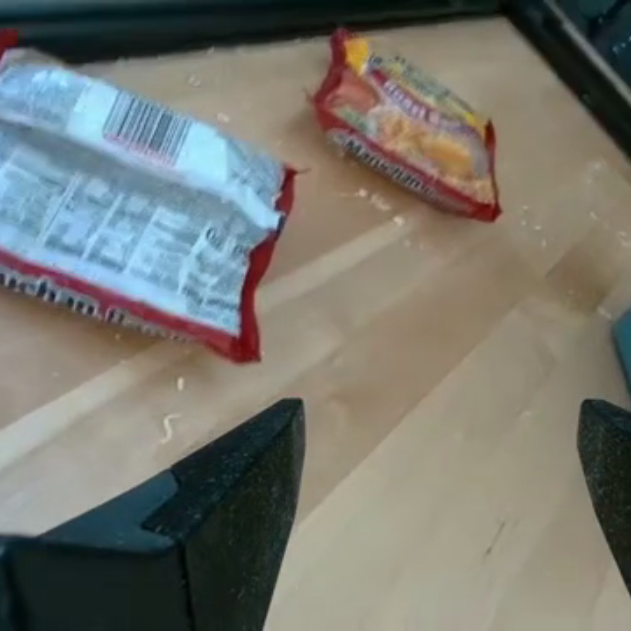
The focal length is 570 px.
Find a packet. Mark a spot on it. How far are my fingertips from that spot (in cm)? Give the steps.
Where the fingertips would meet: at (440, 420), depth: about 11.0 cm
Packet: at (395, 120), depth: about 35.8 cm
Ahead = object depth - fingertip depth = 35.8 - 11.0 = 24.8 cm
Right of the fingertips: about -0.5 cm
Down from the fingertips: about -14.6 cm
Distance = sqrt(ahead^2 + right^2 + down^2) = sqrt(24.8^2 + (-0.5)^2 + (-14.6)^2) = 28.8 cm
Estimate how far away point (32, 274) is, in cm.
20.3
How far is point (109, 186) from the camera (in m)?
0.221
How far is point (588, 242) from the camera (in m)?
0.492
